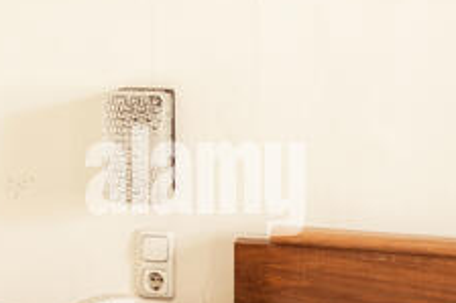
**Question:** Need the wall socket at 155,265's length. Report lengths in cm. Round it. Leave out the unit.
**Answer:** 15

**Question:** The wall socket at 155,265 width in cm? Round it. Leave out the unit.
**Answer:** 9

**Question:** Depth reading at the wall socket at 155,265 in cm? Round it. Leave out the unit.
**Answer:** 301

